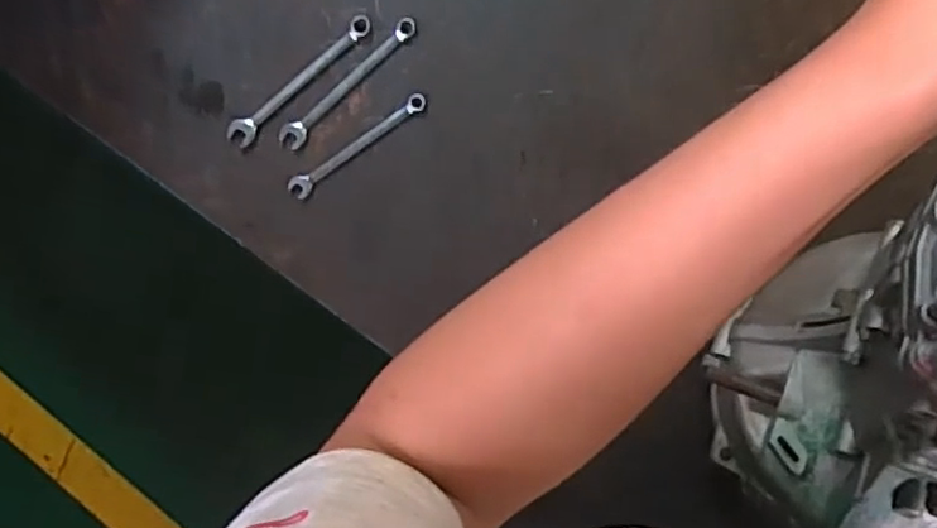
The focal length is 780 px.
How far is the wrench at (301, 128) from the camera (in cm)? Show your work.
Edge pixels: (283, 145), (412, 17)
Physical size parallel to the image plane ≈ 18.0 cm
Size in pixels = √((412 - 283)² + (145 - 17)²) = 182 px
Distance from the camera = focal length · physical size / size in pixels = 780 · 18.0 / 182 = 77.1 cm
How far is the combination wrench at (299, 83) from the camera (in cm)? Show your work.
Edge pixels: (231, 141), (365, 15)
Physical size parallel to the image plane ≈ 17.9 cm
Size in pixels = √((365 - 231)² + (141 - 15)²) = 184 px
Distance from the camera = focal length · physical size / size in pixels = 780 · 17.9 / 184 = 75.9 cm
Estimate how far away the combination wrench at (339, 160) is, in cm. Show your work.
Edge pixels: (290, 194), (424, 95)
Physical size parallel to the image plane ≈ 16.1 cm
Size in pixels = √((424 - 290)² + (194 - 95)²) = 167 px
Distance from the camera = focal length · physical size / size in pixels = 780 · 16.1 / 167 = 75.2 cm
